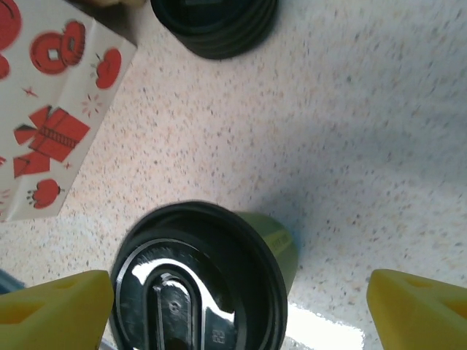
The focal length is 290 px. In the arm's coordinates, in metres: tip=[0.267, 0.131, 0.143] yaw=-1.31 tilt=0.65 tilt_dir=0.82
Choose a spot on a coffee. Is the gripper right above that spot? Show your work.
Coffee: pixel (204, 284)
Where the gripper would land: (260, 268)
Offset right in the image ≈ -0.020 m
Offset up in the image ≈ -0.006 m
Image right, in the arm's axes = (cos(yaw), sin(yaw)) = (cos(-1.31), sin(-1.31)) = (0.258, -0.966)
Image up, in the arm's axes = (-sin(yaw), cos(yaw)) = (0.966, 0.258)
Move = offset right × image right + offset up × image up = -0.020 × (0.258, -0.966) + (-0.006) × (0.966, 0.258) = (-0.011, 0.018) m
New position = tip + move = (0.267, 0.131) + (-0.011, 0.018) = (0.256, 0.149) m
Length of the move = √((-0.011)² + 0.018²) = 0.021 m
Lined up (within 0.02 m)? 0.021 ≥ 0.02, so no
